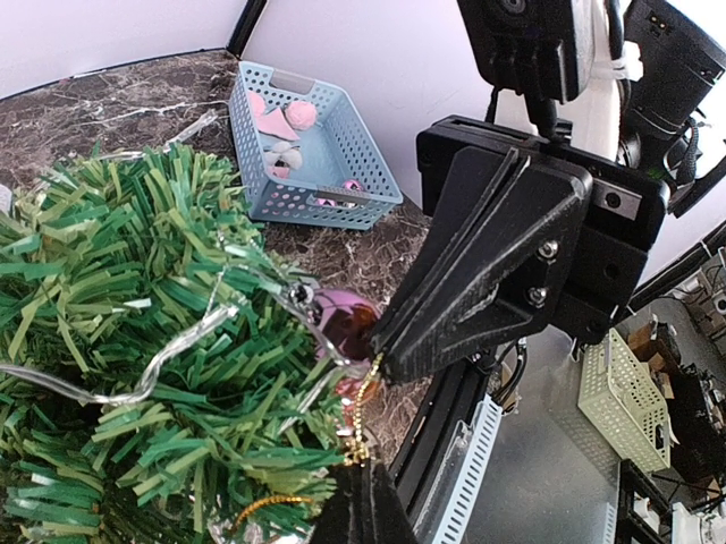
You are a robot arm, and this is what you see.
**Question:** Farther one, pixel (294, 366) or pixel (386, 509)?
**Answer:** pixel (294, 366)

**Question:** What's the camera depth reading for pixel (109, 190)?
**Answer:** 0.112 m

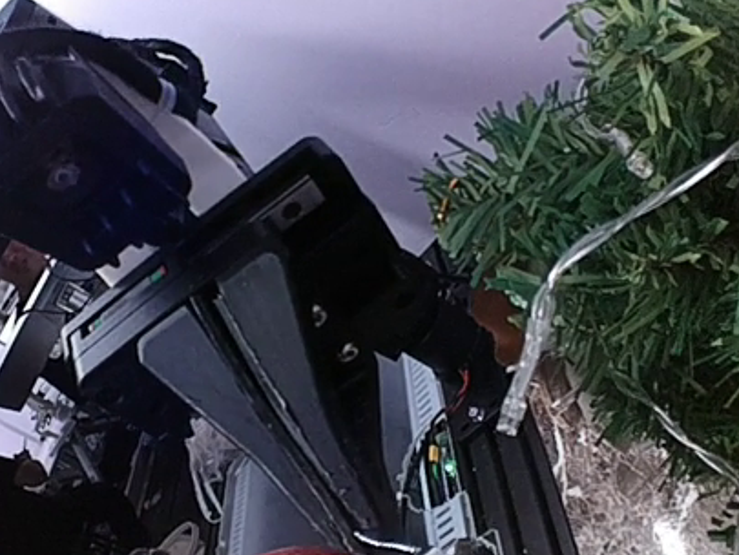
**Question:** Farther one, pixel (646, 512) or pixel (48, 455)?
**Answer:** pixel (48, 455)

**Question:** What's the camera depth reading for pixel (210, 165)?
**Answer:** 0.204 m

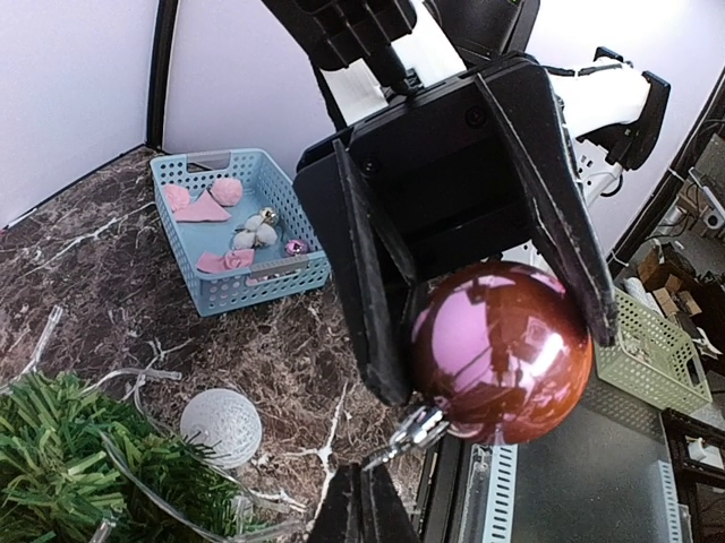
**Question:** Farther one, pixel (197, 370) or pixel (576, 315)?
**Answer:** pixel (197, 370)

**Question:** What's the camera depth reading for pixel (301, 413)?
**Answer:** 0.414 m

